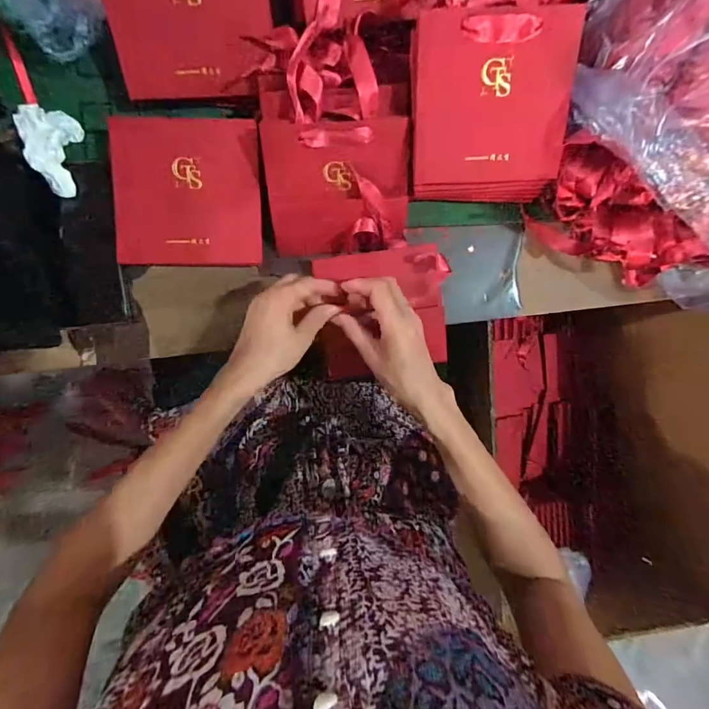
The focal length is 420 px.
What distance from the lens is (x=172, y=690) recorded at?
0.803 feet

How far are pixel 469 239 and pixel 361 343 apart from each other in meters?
0.18

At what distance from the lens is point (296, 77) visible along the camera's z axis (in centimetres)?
34.6

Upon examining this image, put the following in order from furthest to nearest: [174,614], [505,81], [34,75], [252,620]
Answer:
[34,75], [505,81], [174,614], [252,620]

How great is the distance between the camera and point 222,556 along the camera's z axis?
0.34 metres

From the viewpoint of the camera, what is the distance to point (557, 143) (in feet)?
1.25

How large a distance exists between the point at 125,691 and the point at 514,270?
492 millimetres

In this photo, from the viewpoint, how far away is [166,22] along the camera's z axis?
0.35 meters

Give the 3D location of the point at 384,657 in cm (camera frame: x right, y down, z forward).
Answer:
(1.8, 17.3, 26.3)

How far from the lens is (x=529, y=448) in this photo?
0.84 metres

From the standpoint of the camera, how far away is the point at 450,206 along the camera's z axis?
1.547 feet

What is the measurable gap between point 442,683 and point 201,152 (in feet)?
1.49

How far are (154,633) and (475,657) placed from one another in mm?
211

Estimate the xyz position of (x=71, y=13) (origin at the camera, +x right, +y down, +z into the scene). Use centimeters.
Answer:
(-26.5, -32.1, 36.6)

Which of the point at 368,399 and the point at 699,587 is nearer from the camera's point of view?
the point at 368,399

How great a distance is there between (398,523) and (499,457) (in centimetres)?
49.8

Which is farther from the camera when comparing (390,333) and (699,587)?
(699,587)

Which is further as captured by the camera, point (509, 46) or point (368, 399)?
point (368, 399)

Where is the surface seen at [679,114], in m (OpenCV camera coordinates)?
(0.266, -0.198, 0.326)

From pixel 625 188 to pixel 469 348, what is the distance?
0.26m

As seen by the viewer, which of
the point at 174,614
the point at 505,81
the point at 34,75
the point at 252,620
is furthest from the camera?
the point at 34,75

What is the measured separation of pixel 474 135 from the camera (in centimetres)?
37.8

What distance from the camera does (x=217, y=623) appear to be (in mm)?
278
